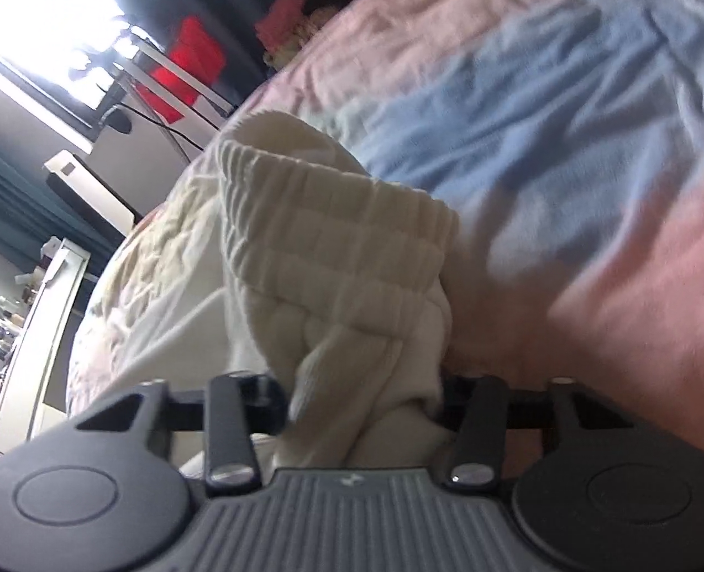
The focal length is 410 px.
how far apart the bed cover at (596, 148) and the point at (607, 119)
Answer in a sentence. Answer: My estimate is 2.4 cm.
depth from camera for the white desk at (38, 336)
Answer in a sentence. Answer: The camera is 124.2 cm from the white desk at (38, 336).
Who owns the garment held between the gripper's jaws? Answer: Can't tell from the photo.
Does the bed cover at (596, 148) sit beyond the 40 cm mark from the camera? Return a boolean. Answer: False
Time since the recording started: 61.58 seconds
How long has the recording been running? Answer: 61.58 seconds
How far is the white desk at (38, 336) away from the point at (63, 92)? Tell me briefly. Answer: Approximately 113.2 cm.
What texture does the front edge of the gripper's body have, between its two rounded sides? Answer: It has a row of parallel raised ridges.
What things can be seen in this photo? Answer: A black gripper, a cream-coloured garment, a multicoloured bed cover, a window, a red item, a bluish curtain and a white piece of furniture are in view.
